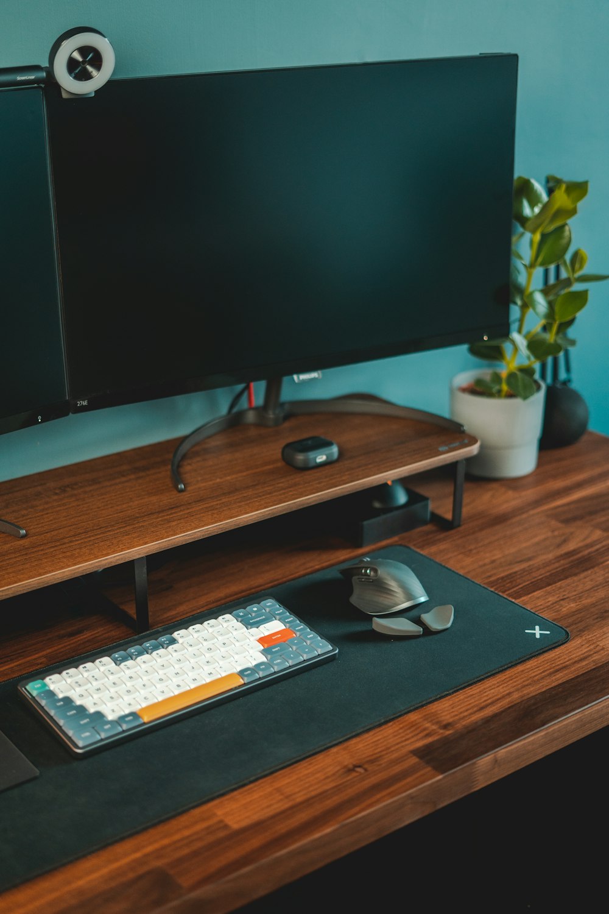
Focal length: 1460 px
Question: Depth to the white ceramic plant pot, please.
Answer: roughly 1.90 metres

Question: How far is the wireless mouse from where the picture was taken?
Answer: roughly 1.58 metres

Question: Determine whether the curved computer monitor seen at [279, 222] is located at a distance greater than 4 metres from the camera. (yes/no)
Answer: no

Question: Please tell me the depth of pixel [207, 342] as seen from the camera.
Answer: roughly 1.66 metres

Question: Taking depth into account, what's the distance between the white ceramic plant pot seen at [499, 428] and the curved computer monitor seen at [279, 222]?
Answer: roughly 0.43 metres

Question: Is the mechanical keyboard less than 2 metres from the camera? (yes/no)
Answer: yes

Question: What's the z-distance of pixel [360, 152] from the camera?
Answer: roughly 1.69 metres

